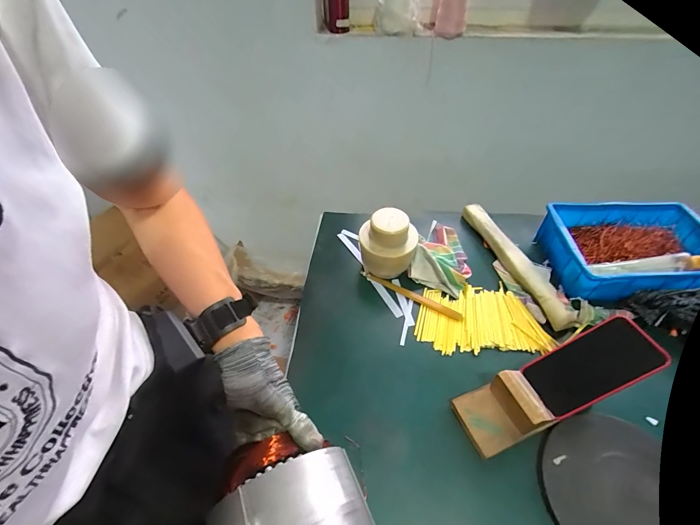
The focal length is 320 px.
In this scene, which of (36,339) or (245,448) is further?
(245,448)

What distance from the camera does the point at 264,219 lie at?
58.13 inches

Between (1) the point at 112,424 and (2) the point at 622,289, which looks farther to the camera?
(2) the point at 622,289

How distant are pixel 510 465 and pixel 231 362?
0.39 metres

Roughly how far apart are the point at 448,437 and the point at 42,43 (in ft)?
1.86

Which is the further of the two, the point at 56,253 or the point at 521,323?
the point at 521,323

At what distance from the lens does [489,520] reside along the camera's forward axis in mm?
392

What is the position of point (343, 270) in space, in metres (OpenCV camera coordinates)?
(-0.013, 0.018, 0.667)

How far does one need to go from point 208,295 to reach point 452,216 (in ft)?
1.99

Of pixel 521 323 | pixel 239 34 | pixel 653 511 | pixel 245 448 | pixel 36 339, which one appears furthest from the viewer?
pixel 239 34

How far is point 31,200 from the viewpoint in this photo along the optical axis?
0.530ft

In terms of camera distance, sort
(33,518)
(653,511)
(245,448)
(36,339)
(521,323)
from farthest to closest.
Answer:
(521,323), (653,511), (245,448), (33,518), (36,339)

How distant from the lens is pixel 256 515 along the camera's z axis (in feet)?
0.94

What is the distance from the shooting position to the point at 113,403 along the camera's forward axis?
0.875 ft

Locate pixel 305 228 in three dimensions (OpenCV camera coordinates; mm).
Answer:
(-201, -152, 1454)

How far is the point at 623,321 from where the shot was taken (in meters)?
0.45

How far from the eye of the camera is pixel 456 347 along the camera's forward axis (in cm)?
55.0

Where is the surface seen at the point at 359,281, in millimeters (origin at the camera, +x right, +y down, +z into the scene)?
(18, 38, 653)

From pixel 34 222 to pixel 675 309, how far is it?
2.605ft

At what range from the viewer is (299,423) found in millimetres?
335

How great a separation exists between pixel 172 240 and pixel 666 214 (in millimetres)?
928

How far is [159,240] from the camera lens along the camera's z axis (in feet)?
1.13

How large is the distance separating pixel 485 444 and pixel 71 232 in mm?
506
